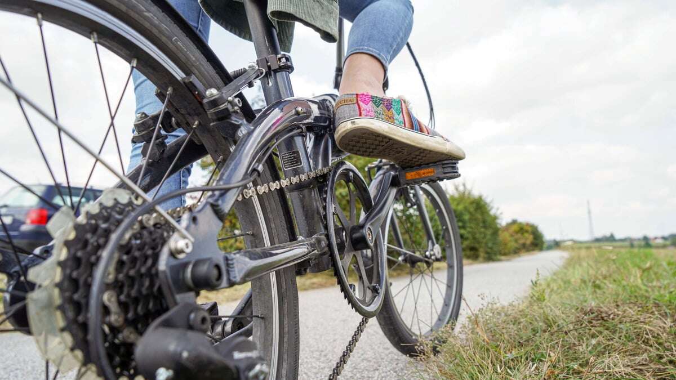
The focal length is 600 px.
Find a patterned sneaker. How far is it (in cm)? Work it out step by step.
Position in the image: (388, 133)
Opposite edges: (336, 112), (462, 158)
Size in the image = sqrt((462 - 336)^2 + (158 - 112)^2) = 134 px
Actual size: about 18.1 cm
Depth = focal length * actual size / size in the image = 600 * 18.1 / 134 = 81.0 cm
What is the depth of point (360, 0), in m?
0.913
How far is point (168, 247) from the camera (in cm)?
52.4
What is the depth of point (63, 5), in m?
0.591
